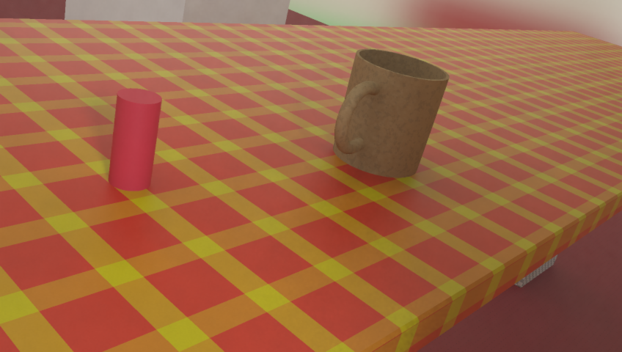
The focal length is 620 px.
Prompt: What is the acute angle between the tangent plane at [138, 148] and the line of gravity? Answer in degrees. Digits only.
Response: 0

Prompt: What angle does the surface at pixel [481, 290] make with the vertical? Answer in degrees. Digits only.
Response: 0

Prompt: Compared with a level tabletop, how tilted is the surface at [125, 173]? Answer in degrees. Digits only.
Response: 90

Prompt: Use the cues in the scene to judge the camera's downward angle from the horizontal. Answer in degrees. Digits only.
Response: 24

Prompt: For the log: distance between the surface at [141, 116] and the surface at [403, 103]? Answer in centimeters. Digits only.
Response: 20

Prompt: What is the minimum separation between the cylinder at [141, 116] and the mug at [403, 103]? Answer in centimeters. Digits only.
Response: 13

